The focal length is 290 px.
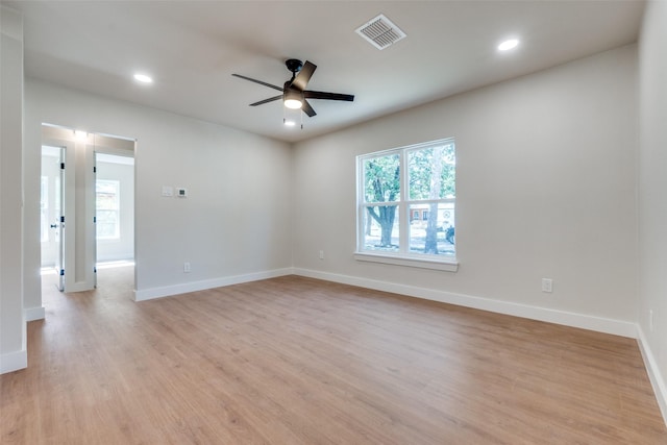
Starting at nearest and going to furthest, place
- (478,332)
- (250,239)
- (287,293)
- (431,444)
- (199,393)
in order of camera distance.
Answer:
(431,444)
(199,393)
(478,332)
(287,293)
(250,239)

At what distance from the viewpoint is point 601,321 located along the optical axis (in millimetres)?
2682

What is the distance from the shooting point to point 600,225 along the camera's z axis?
2701 mm

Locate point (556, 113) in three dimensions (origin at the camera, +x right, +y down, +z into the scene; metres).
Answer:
(2.23, -1.10, 2.93)

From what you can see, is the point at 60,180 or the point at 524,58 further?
the point at 60,180

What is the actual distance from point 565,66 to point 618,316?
7.91 ft

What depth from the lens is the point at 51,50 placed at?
263 centimetres

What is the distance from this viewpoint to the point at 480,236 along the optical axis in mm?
3428

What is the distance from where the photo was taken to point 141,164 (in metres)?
3.93

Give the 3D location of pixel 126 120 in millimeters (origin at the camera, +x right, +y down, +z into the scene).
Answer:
(-2693, -1329, 3797)

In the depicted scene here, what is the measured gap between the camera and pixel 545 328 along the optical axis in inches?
109

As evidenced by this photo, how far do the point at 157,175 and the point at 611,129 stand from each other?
5.19 m

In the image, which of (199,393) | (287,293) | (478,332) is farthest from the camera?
(287,293)

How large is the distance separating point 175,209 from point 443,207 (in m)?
3.76

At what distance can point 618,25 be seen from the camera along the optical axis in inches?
91.0

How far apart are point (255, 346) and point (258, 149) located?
12.1ft

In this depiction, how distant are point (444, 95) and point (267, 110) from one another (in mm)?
2331

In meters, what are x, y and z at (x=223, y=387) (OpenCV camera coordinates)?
(-0.71, 1.06, 1.87)

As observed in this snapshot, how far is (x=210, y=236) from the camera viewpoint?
15.1 feet

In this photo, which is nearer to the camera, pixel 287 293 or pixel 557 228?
pixel 557 228

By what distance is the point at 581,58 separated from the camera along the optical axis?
278cm

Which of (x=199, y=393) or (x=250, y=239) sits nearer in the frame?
(x=199, y=393)

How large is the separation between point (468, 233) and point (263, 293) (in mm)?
2891
